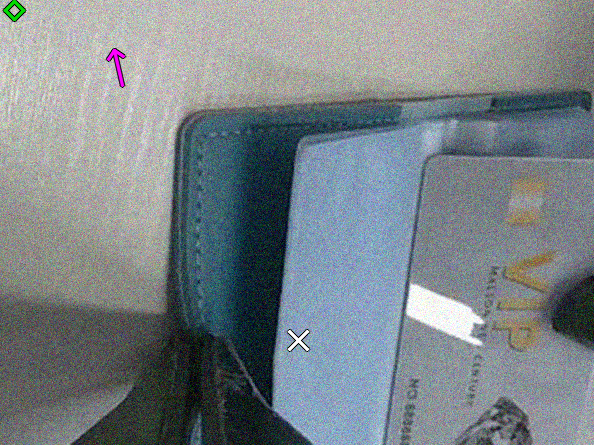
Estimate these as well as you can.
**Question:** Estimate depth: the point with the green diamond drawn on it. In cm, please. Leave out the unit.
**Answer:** 10.8

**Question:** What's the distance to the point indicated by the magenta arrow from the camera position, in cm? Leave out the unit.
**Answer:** 12.2

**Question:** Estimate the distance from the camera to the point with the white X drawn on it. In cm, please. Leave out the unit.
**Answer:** 16.4

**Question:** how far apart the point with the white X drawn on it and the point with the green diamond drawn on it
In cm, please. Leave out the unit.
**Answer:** 8.8

